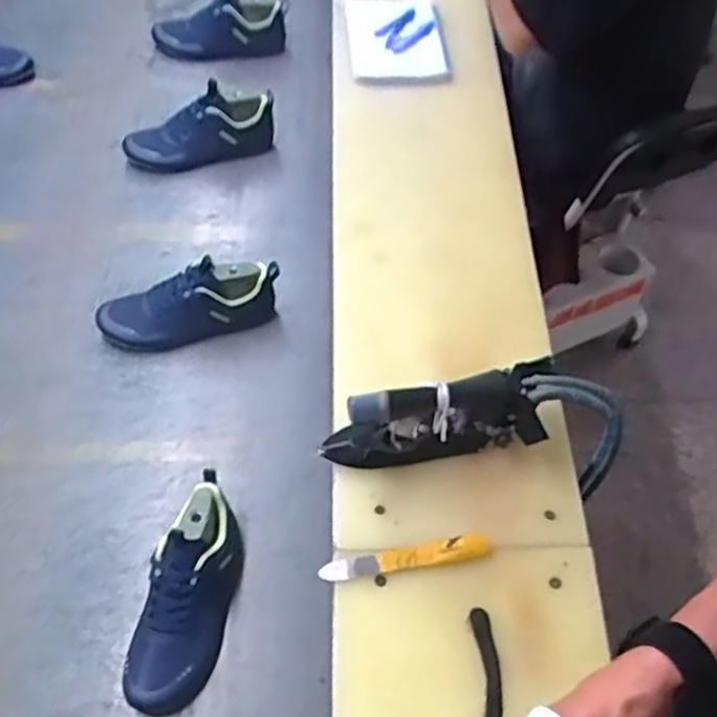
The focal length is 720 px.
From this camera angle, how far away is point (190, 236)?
1.081 m

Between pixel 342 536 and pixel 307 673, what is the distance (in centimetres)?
14.3

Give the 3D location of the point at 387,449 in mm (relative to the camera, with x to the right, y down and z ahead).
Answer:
(30, 95, 733)

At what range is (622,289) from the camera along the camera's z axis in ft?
5.605

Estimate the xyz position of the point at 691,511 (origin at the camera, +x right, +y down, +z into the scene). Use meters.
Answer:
(0.762, 0.351, 1.593)

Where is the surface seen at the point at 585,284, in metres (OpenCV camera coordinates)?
(0.512, -0.161, 1.632)

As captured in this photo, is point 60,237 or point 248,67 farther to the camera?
point 248,67

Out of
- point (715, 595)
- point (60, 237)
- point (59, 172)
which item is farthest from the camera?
point (59, 172)

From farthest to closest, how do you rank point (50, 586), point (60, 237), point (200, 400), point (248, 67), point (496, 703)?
point (248, 67), point (60, 237), point (200, 400), point (50, 586), point (496, 703)

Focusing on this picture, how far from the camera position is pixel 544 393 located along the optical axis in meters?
0.761

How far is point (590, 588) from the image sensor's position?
705 mm

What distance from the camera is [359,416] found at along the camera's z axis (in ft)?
2.380

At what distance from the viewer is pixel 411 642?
66.7 centimetres

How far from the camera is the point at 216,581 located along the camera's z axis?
71.9 cm

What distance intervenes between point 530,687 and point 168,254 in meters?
0.753

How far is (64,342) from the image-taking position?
3.118 ft

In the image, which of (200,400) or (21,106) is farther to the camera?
(21,106)

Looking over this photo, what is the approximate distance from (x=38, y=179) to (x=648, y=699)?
114.5 centimetres

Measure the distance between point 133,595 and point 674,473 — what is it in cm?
136.8

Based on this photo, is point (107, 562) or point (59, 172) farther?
point (59, 172)

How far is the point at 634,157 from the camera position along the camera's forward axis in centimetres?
128.2

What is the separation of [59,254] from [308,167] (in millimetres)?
383

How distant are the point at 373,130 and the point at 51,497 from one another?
2.216ft
